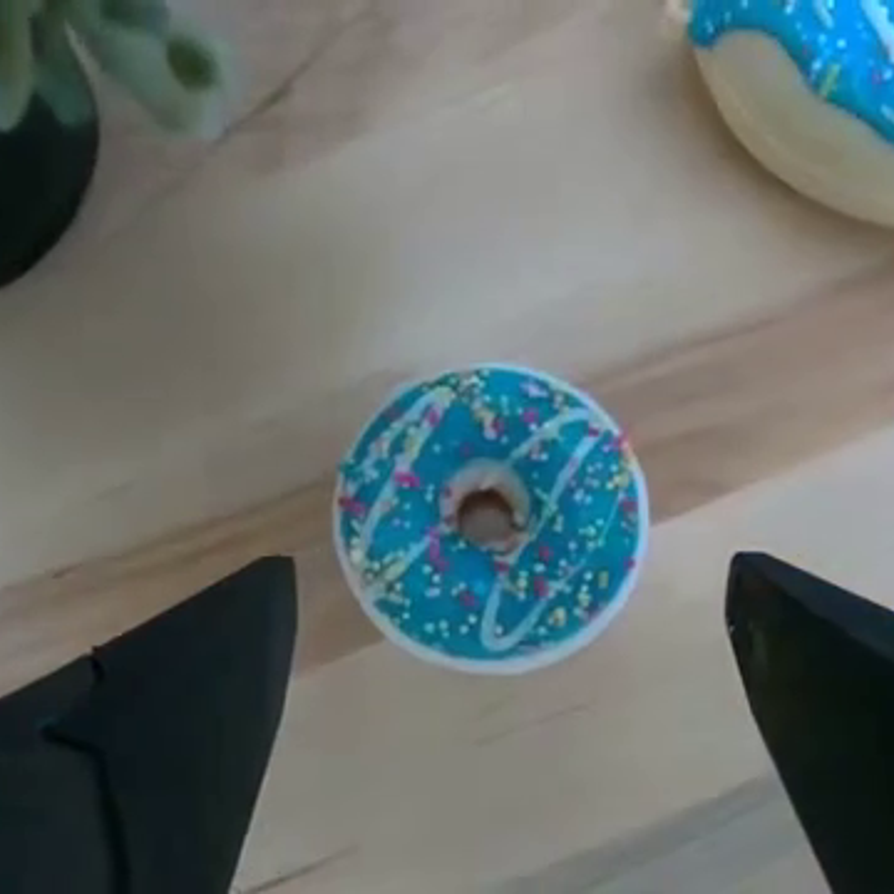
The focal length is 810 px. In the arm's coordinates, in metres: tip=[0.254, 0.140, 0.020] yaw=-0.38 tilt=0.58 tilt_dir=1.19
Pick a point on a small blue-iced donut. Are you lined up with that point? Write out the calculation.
Small blue-iced donut: pixel (490, 517)
Spot straight below the gripper: (508, 604)
Error right in the image ≈ -0.002 m
Error up in the image ≈ 0.014 m
Image right, in the arm's axes = (cos(yaw), sin(yaw)) = (cos(-0.38), sin(-0.38)) = (0.929, -0.371)
Image up, in the arm's axes = (-sin(yaw), cos(yaw)) = (0.371, 0.929)
Move = error right × image right + error up × image up = -0.002 × (0.929, -0.371) + 0.014 × (0.371, 0.929) = (0.003, 0.014) m
Target = tip + move = (0.254, 0.140) + (0.003, 0.014) = (0.257, 0.154) m
Distance to move = √(0.003² + 0.014²) = 0.014 m
Lined up (within 0.02 m)? 0.014 < 0.02, so yes
